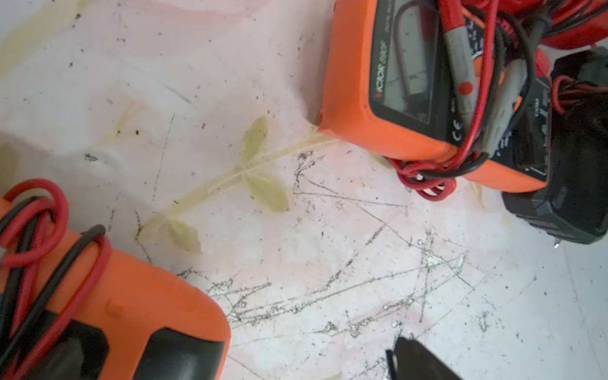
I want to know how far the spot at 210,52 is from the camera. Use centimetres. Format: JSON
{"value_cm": 16.1}
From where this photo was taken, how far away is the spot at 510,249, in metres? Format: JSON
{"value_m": 0.281}
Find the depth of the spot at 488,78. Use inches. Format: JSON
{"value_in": 6.7}
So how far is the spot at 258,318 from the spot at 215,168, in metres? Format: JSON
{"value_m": 0.078}
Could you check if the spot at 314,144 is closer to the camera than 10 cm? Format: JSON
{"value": false}
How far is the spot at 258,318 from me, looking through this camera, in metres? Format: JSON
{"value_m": 0.176}
